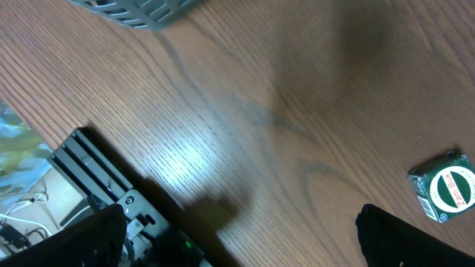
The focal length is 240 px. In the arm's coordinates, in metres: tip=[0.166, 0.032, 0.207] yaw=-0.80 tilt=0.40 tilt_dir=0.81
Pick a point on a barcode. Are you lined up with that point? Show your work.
Barcode: at (424, 202)
Spot straight below the gripper: (241, 150)
Gap right in the picture ≈ 0.230 m
Gap up in the picture ≈ -0.059 m
Picture right, in the arm's axes = (cos(yaw), sin(yaw)) = (cos(-0.80), sin(-0.80)) = (0.697, -0.717)
Picture up, in the arm's axes = (-sin(yaw), cos(yaw)) = (0.717, 0.697)
Move = gap right × picture right + gap up × picture up = 0.230 × (0.697, -0.717) + (-0.059) × (0.717, 0.697) = (0.118, -0.206) m
Target = tip + move = (0.166, 0.032) + (0.118, -0.206) = (0.284, -0.174) m
Distance to move = √(0.118² + (-0.206)²) = 0.237 m
Lined up (within 0.02 m)? 0.237 ≥ 0.02, so no
